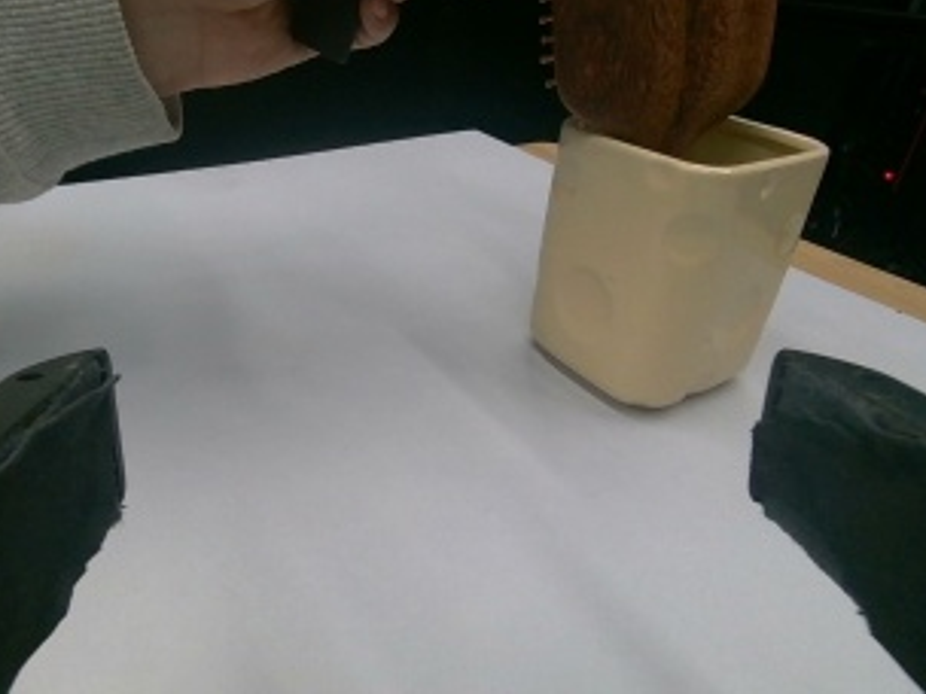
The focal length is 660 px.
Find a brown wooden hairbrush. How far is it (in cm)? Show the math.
Position in the image: (662, 25)
Edge pixels: (546, 59), (766, 59)
Size in pixels = 766 − 546 = 220 px
Physical size ≈ 8.0 cm
Distance = focal length × physical size ÷ size in pixels = 660 × 8.0 ÷ 220 = 24.0 cm
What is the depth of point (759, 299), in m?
0.269
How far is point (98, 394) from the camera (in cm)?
8.3
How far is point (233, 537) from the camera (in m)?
0.224
